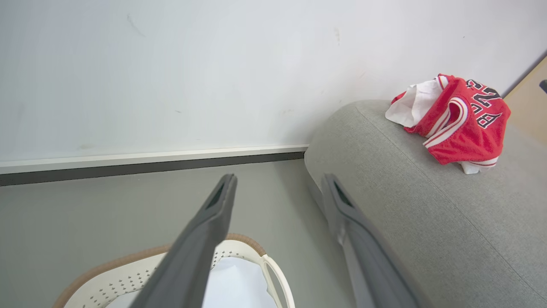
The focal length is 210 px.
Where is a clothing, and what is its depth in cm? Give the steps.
Pixel: (461, 119)
Opposite edges: (416, 84), (500, 154)
Span in the image = √((500 − 416)² + (154 − 84)²) = 109 px
True span ≈ 19.5 cm
Depth = focal length × true span / span in the image = 210 × 19.5 / 109 = 37.6 cm
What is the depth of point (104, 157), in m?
0.494
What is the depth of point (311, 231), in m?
0.613
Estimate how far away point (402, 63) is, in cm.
66.6
